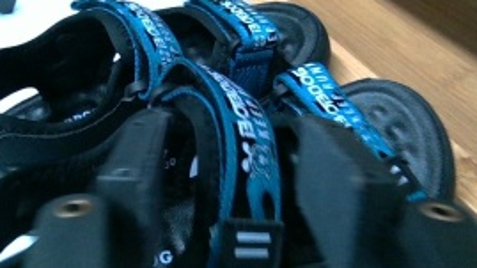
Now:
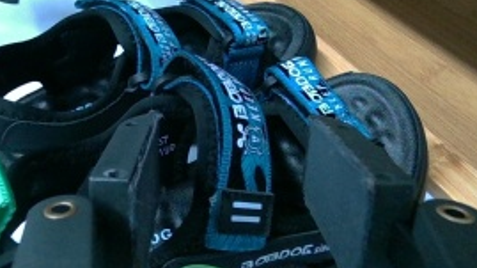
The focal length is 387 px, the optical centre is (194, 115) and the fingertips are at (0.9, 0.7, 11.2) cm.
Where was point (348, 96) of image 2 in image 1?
[366, 105]
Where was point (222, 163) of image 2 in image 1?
[225, 188]
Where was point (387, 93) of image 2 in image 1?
[408, 101]
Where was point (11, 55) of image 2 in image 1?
[1, 61]
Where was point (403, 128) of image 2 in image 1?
[427, 141]
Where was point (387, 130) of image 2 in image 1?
[409, 143]
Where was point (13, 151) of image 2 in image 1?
[3, 165]
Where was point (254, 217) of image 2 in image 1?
[261, 249]
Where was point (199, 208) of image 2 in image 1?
[199, 239]
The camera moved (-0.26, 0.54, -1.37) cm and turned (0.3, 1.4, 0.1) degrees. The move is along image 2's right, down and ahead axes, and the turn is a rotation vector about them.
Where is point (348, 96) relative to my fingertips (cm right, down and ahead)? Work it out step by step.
In image 1: (366, 105)
Lens distortion: small
Without the rotation = (366, 105) rotated by (-0.3, -1.4, -0.1) degrees = (355, 107)
Shift in y = 107 - 96 = 11 px
Pixels from centre = 107 - 115 = -8 px
Depth = (focal length * move down - pixels from centre * move ahead) / shift = (387 * 0.54 - (-8) * (-1.37)) / 11 = (208.98 - 10.96) / 11 = 198.02 / 11 = 18.0 cm
Right of the camera = (x - centre x) * depth / focal length = (348 - 194) * 18.0 / 387 = 7.2 cm
Down from the camera = (y - centre y) * depth / focal length = (96 - 115) * 18.0 / 387 = -0.9 cm
Offset = (right, down, depth) - fingertips = (7.2, -0.9, 18.0) - (0.9, 0.7, 11.2) = (6.3, -1.6, 6.8) cm
Between the fingers? no
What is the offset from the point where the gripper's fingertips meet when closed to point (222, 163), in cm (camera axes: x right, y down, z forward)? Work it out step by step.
In image 1: (225, 188)
Lens distortion: small
Without the rotation = (225, 188) rotated by (-0.3, -1.4, -0.1) degrees = (216, 190)
Shift in y = 190 - 163 = 27 px
Pixels from centre = 190 - 115 = 75 px
Depth = (focal length * move down - pixels from centre * move ahead) / shift = (387 * 0.54 - 75 * (-1.37)) / 27 = (208.98 - (-102.75)) / 27 = 311.73 / 27 = 11.5 cm
Right of the camera = (x - centre x) * depth / focal length = (222 - 194) * 11.5 / 387 = 0.8 cm
Down from the camera = (y - centre y) * depth / focal length = (163 - 115) * 11.5 / 387 = 1.4 cm
Offset = (right, down, depth) - fingertips = (0.8, 1.4, 11.5) - (0.9, 0.7, 11.2) = (-0.1, 0.7, 0.3) cm
Between the fingers? yes
